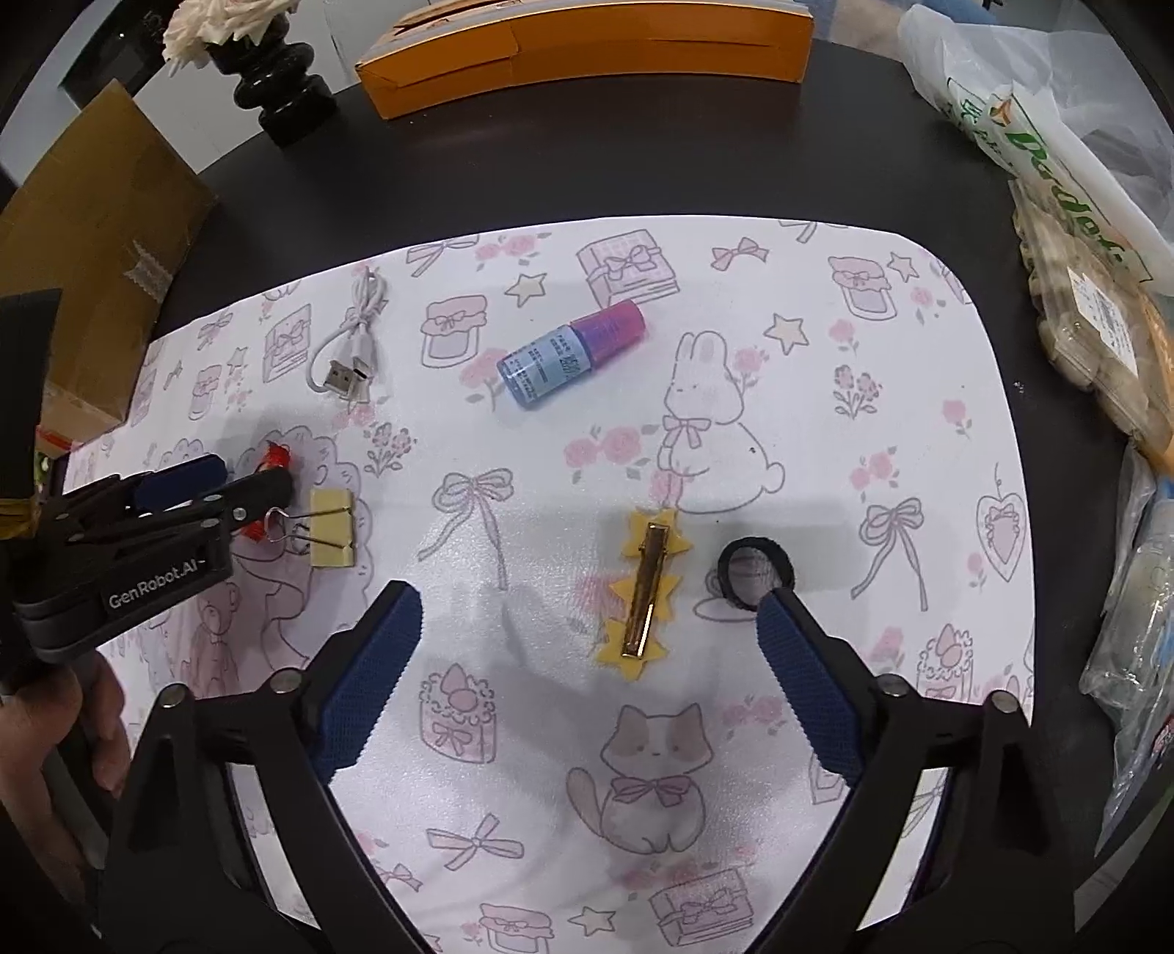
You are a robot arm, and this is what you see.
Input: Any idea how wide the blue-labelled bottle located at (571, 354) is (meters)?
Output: It's about 0.019 meters across.
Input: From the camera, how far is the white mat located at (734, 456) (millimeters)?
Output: 156 millimeters from the camera.
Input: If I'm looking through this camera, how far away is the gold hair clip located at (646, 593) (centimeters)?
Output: Depth: 14.1 centimeters.
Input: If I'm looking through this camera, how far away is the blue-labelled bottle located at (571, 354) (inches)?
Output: I'd say 6.2 inches.
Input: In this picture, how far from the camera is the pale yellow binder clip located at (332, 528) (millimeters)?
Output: The pale yellow binder clip located at (332, 528) sits about 163 millimeters away.
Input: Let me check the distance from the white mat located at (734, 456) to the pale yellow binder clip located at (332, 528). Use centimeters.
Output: About 16.0 centimeters apart.
